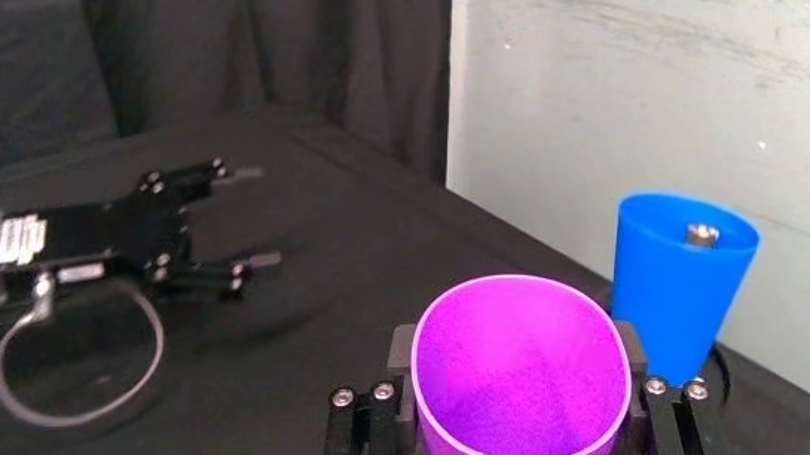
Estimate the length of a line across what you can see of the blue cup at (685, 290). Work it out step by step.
True size ≈ 5.5 cm
Endpoints: (613, 257), (729, 311)
Apparent size = √((729 − 613)² + (311 − 257)²) = 128 px
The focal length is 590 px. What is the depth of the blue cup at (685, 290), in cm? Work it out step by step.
Depth = focal length × true size ÷ apparent size = 590 × 5.5 ÷ 128 = 25.4 cm
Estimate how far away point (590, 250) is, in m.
0.920
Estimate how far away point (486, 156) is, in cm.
103.3
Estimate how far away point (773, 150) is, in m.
0.665
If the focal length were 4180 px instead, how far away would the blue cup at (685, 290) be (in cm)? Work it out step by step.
Depth = focal length × true size ÷ apparent size = 4180 × 5.5 ÷ 128 = 179.6 cm
